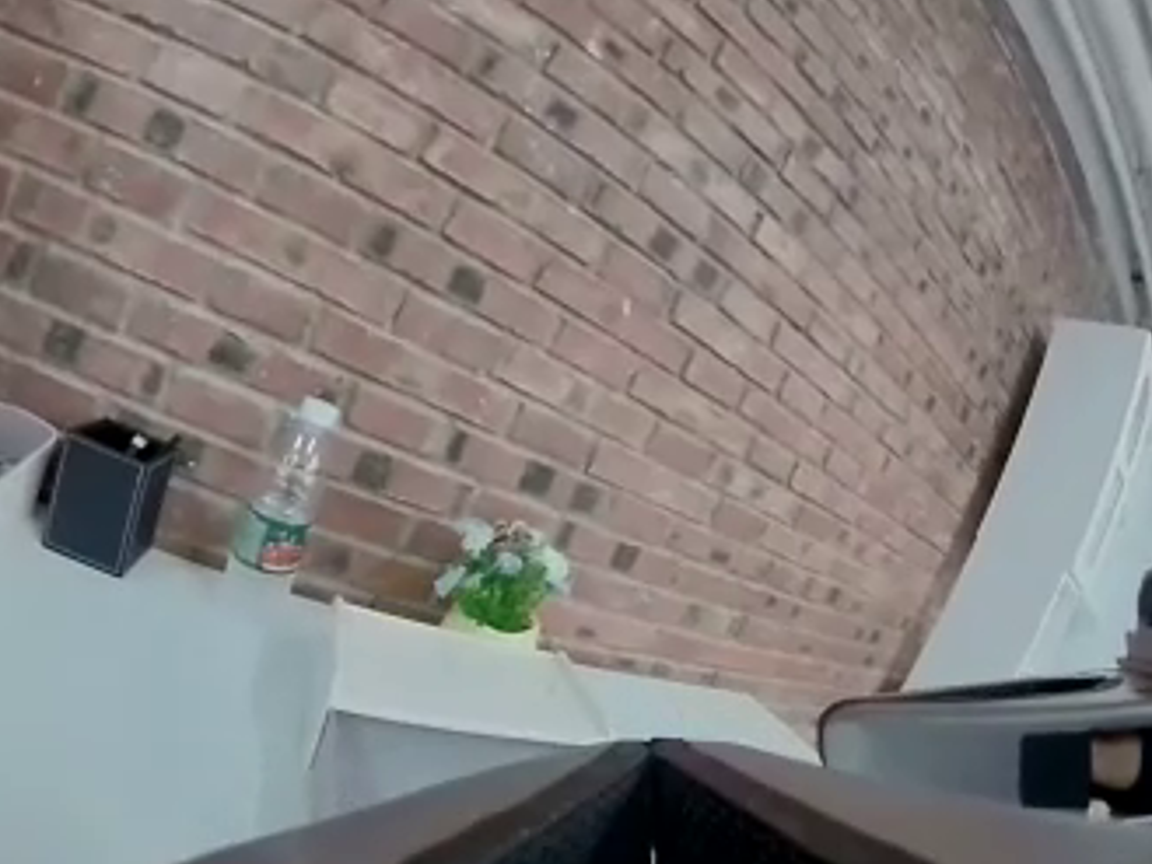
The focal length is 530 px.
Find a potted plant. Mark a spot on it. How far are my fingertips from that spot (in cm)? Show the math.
Where the fingertips would meet: pixel (673, 713), depth ≈ 11.0 cm
Potted plant: pixel (505, 571), depth ≈ 55.5 cm
Ahead = object depth − fingertip depth = 55.5 − 11.0 = 44.5 cm
Right of the fingertips ≈ -14.9 cm
Down from the fingertips ≈ 5.6 cm
Total distance = √(ahead² + right² + down²) = √(44.5² + (-14.9)² + 5.6²) = 47.3 cm
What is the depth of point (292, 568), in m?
0.450
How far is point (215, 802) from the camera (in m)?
0.247
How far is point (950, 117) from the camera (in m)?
0.907
